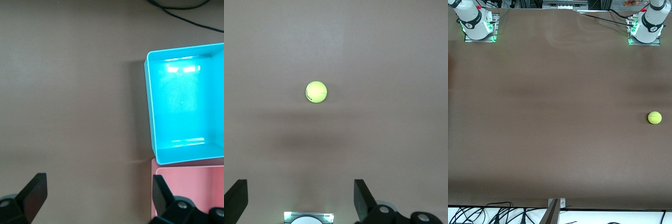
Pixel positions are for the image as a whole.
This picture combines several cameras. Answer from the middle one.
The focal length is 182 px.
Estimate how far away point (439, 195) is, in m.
0.68
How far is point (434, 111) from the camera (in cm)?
59.9
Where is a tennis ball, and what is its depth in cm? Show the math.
Location: (316, 91)
Edge pixels: (305, 92), (327, 92)
Apparent size = 327 − 305 = 22 px
Physical size ≈ 6.6 cm
Depth = focal length × physical size / apparent size = 182 × 6.6 / 22 = 54.6 cm
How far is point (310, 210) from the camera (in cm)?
69.4
